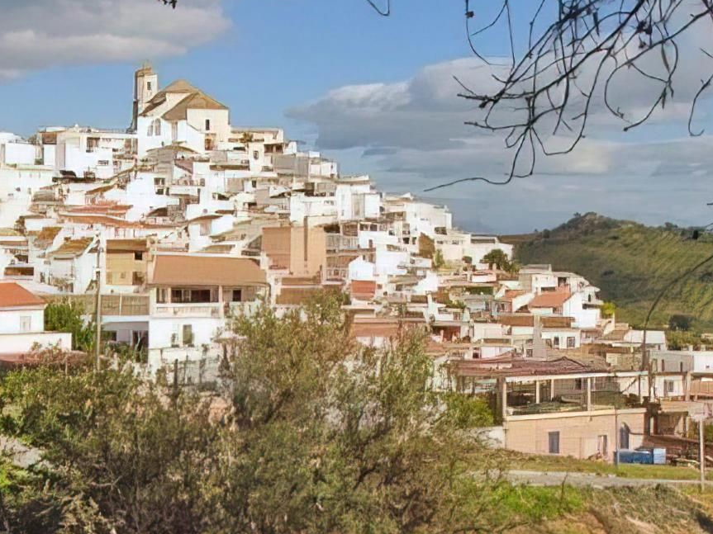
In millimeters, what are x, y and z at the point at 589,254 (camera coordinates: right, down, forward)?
(16223, -924, 78624)

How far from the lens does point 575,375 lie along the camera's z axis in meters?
25.4

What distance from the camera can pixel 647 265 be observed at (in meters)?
65.3

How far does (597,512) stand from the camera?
15.4 m

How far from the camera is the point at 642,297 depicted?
154 cm

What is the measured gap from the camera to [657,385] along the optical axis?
29955 millimetres

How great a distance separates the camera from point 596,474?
18696mm

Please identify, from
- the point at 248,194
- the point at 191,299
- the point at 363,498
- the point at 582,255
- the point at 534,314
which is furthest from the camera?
the point at 582,255

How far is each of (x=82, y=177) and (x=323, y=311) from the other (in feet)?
166

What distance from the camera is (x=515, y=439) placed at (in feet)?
75.3

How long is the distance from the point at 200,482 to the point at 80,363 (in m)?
1.76

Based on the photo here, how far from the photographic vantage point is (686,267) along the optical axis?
1612 mm

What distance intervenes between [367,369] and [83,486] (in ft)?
8.65

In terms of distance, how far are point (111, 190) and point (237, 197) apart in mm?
6166

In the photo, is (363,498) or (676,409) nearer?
(363,498)

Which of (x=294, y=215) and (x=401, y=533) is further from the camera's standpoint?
(x=294, y=215)

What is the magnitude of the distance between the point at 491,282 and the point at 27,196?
20.9 metres

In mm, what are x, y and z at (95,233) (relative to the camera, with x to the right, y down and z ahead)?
(-8688, -1097, 36355)

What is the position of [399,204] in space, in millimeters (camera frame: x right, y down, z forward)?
(2532, -3783, 66413)

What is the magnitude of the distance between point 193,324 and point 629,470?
399 inches

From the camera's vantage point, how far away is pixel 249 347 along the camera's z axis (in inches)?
361

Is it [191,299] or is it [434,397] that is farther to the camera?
[191,299]

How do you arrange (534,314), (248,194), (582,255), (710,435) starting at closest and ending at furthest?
(710,435)
(534,314)
(248,194)
(582,255)
